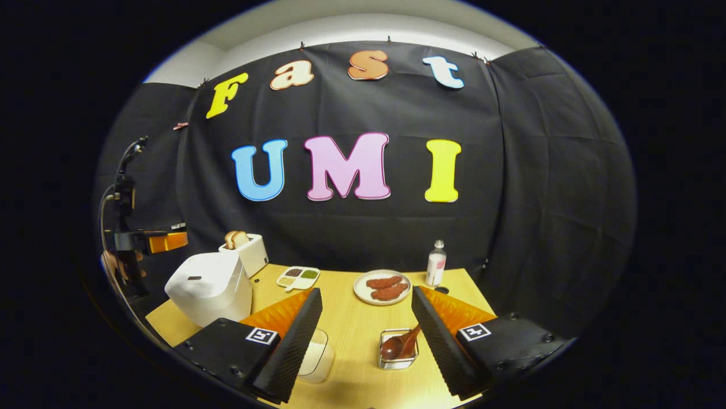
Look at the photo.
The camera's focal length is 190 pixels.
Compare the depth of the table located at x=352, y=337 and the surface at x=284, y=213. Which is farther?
I'd go with the surface at x=284, y=213.

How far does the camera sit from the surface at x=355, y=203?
Depth: 0.763 metres.

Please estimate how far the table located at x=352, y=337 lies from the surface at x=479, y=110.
Roughly 1.167 metres.

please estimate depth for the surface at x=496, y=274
About 0.695 metres.

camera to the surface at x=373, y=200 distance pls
Approximately 0.759 metres.

